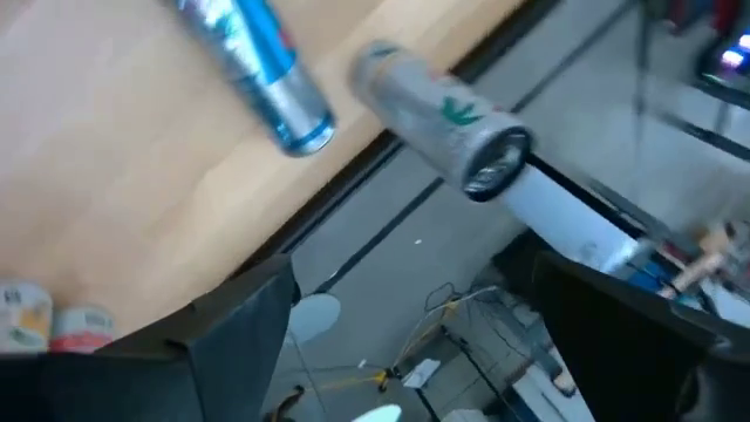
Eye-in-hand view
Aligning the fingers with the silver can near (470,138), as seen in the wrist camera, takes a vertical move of 1.6 cm up.
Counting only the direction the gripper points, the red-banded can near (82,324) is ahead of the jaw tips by 16.5 cm.
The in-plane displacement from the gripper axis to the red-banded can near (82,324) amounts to 25.3 cm left and 14.4 cm down.
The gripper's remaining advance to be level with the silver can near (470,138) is 12.9 cm.
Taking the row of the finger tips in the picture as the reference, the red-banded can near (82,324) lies below it.
